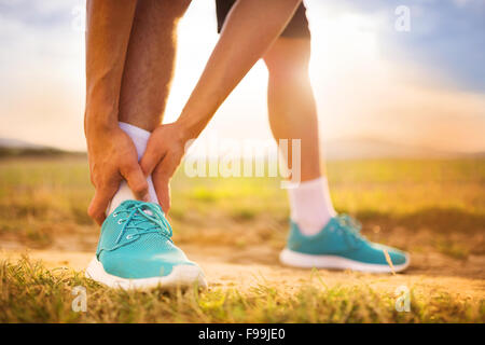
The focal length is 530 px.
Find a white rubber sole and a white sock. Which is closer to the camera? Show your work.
White rubber sole: at (335, 262), depth ≈ 115.8 cm
White sock: at (140, 147), depth ≈ 88.2 cm
Comparison: 88.2 < 115.8
Closer: white sock
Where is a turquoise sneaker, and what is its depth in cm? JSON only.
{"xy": [341, 249], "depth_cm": 115.0}
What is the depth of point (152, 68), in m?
0.92
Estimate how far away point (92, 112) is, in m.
0.86
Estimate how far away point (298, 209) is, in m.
1.18
